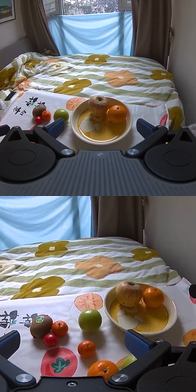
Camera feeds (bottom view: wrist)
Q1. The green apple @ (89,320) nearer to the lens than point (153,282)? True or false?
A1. true

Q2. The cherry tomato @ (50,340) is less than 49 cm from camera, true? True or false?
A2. true

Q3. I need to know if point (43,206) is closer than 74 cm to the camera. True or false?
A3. false

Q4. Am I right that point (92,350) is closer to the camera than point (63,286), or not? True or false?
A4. true

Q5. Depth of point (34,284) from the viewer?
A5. approx. 84.0 cm

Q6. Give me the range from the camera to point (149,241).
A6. approx. 145.9 cm

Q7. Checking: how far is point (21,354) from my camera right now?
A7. approx. 31.2 cm

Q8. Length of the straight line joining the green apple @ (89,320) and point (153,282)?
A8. approx. 62.0 cm

